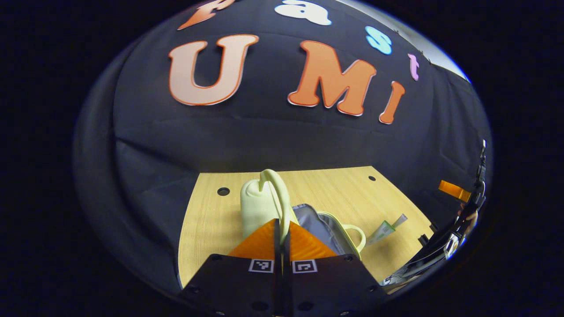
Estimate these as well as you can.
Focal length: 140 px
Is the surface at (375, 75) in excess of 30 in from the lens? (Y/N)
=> N
